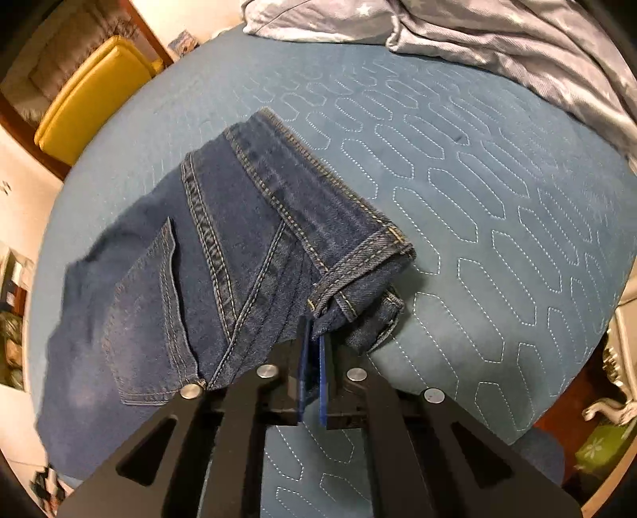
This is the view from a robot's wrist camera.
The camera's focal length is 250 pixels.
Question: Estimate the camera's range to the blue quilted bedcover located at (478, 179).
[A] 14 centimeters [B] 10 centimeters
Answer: [A] 14 centimeters

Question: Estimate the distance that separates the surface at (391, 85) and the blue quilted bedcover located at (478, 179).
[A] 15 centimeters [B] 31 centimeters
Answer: [A] 15 centimeters

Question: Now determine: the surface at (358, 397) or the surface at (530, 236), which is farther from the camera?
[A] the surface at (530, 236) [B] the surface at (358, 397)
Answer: [A] the surface at (530, 236)

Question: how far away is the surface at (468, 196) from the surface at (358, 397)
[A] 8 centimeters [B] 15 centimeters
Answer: [B] 15 centimeters

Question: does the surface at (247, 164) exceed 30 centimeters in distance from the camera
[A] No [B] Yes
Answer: [A] No

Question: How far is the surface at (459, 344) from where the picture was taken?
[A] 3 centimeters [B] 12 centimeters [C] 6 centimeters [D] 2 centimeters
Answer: [B] 12 centimeters

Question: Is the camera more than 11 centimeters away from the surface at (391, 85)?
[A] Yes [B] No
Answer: [A] Yes

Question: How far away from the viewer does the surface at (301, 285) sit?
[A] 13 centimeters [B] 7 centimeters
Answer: [A] 13 centimeters

